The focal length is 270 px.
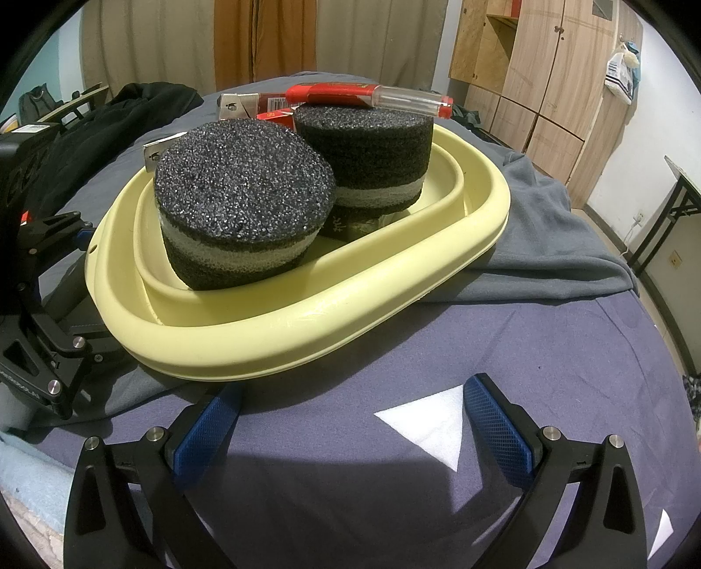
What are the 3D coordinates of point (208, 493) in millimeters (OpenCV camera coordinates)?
(-54, 74, 71)

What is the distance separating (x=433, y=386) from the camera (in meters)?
0.106

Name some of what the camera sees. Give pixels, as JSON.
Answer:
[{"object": "pale yellow basin", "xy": [307, 333]}, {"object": "red-handled screwdriver", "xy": [364, 94]}]

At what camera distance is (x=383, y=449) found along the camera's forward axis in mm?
90

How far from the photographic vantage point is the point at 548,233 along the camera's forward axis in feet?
0.520

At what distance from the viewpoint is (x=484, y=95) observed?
1.307 meters

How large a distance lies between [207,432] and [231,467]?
2.1cm

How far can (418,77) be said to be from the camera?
1.384 m

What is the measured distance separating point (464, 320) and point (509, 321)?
0.091 feet

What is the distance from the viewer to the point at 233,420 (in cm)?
9.1

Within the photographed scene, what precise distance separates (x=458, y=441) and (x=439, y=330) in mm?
52

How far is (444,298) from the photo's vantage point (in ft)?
0.423

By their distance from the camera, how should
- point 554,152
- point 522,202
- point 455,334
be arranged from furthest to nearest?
point 554,152, point 522,202, point 455,334

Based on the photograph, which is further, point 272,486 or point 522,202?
point 522,202

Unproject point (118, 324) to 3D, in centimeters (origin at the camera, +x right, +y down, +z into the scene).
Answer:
(-8.9, 1.0, 7.5)

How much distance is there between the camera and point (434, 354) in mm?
115

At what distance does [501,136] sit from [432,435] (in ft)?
6.253
